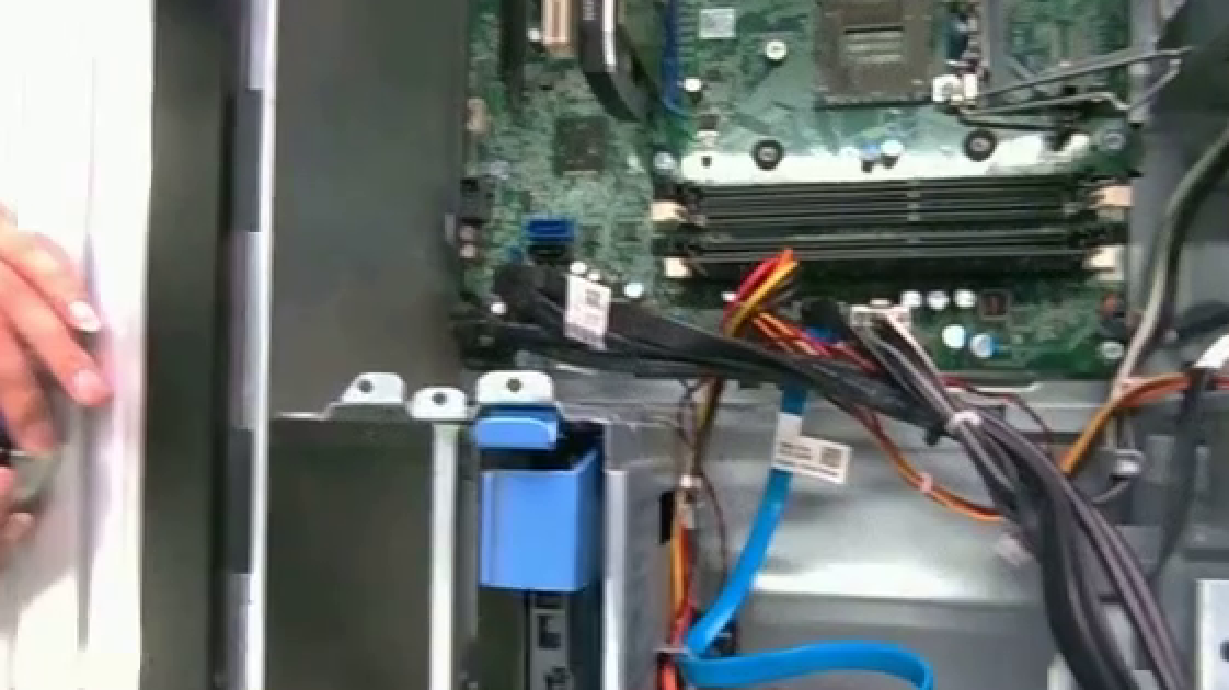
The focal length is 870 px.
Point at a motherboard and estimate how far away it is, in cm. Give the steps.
Position in the image: (873, 77)
Edges: (470, 97), (1133, 135)
Apparent size = √((1133 - 470)² + (135 - 97)²) = 664 px
Actual size ≈ 24.4 cm
Distance = focal length × actual size / apparent size = 870 × 24.4 / 664 = 32.0 cm
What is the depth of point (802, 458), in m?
0.278
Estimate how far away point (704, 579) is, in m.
0.323
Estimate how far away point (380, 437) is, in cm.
28.8
